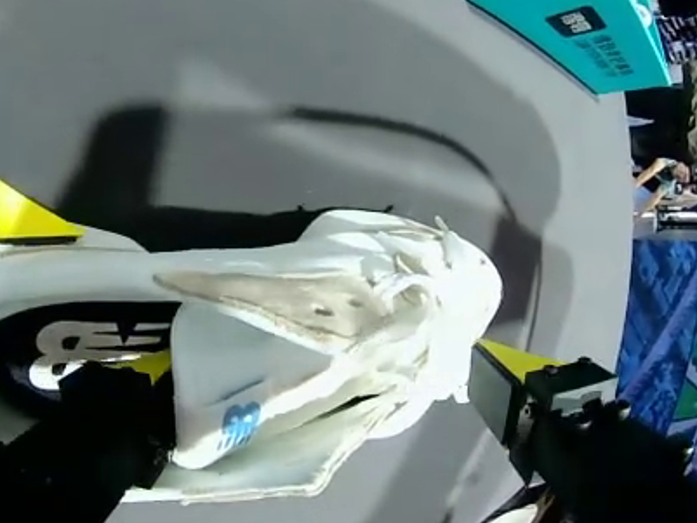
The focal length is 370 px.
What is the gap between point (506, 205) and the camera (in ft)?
1.012

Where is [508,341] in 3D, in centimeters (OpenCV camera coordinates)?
(15.7, 8.2, 33.6)

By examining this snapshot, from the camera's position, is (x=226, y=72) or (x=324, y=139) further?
(x=324, y=139)

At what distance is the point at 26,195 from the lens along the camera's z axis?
0.388 ft

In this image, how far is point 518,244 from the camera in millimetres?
326

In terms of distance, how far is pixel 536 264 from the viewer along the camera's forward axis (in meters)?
0.351

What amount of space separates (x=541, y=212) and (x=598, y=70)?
0.235 metres

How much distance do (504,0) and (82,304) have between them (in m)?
0.373

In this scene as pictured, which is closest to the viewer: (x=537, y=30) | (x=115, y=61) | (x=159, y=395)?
(x=159, y=395)

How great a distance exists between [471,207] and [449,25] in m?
0.153

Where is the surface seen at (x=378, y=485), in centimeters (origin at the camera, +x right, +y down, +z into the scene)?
(2.5, 18.4, 26.0)

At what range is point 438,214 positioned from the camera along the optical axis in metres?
0.258

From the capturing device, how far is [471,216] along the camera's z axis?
0.280 metres

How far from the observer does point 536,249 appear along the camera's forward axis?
1.143 ft

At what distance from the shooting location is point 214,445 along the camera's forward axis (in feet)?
0.257

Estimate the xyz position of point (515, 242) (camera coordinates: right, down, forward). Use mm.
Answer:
(157, -15, 322)

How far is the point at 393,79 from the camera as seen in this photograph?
0.733 ft

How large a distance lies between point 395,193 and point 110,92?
17.7cm

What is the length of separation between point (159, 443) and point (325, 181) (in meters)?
0.162

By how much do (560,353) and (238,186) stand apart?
1.471 feet

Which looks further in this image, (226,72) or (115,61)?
(226,72)

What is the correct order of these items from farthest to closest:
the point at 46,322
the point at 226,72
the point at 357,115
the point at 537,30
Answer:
1. the point at 537,30
2. the point at 357,115
3. the point at 226,72
4. the point at 46,322

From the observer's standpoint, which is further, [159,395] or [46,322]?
[46,322]
